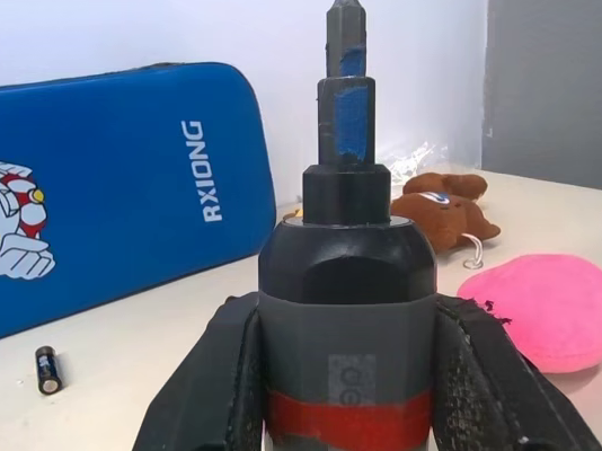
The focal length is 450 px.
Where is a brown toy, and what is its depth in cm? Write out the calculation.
Pixel: (472, 185)
Endpoints: (409, 180), (485, 189)
Size in the image = sqrt((485 - 409)^2 + (189 - 180)^2) = 77 px
Physical size ≈ 8.9 cm
Distance = focal length * physical size / size in the image = 450 * 8.9 / 77 = 52.0 cm
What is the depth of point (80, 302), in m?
0.409
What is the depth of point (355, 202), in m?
0.082
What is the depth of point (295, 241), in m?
0.080
